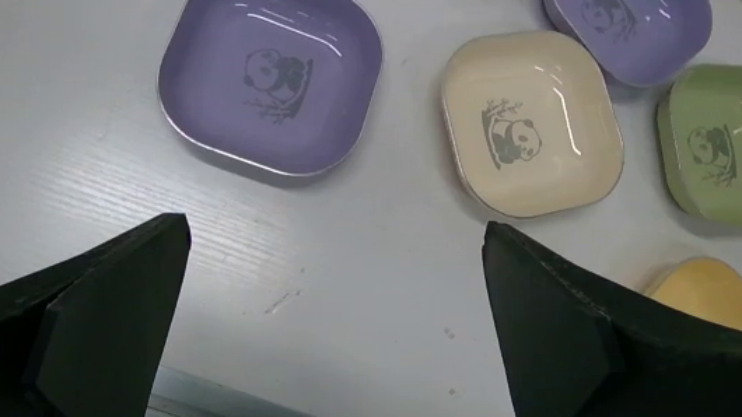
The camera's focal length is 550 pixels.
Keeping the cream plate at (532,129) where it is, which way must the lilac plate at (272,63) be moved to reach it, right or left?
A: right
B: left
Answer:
A
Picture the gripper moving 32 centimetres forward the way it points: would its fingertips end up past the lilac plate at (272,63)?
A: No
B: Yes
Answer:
B
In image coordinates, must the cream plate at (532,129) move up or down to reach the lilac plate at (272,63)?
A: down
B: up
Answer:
B
